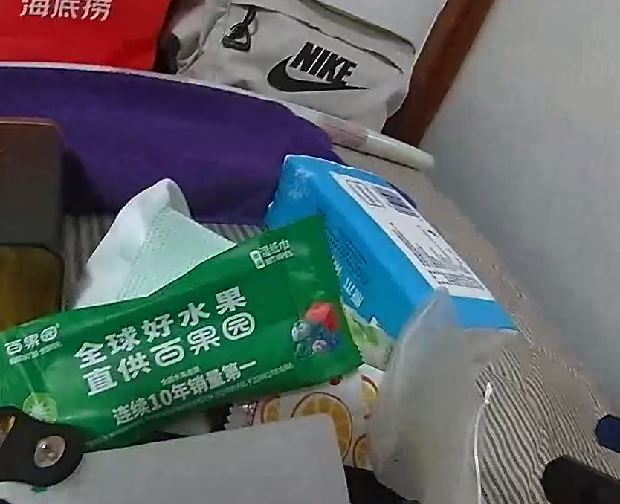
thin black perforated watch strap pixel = No thin black perforated watch strap in this image.
